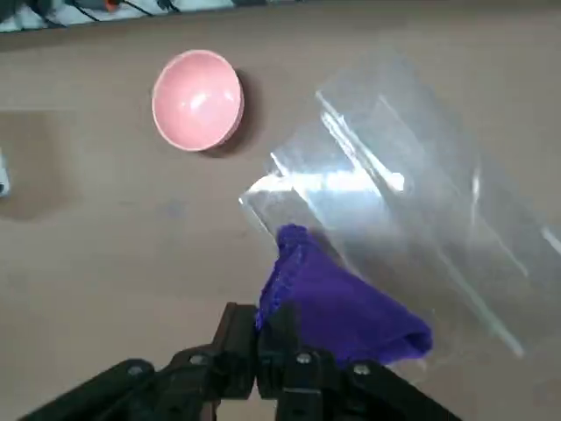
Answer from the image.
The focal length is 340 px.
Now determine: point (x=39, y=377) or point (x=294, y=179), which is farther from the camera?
Point (x=39, y=377)
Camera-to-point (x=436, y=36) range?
Approx. 16.5 inches
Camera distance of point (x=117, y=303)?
Approx. 22.3 inches
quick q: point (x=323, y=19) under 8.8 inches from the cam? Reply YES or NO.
NO
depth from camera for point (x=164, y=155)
Approx. 21.0 inches
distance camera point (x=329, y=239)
Approx. 18.2 inches
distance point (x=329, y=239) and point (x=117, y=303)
Approx. 14.7 inches
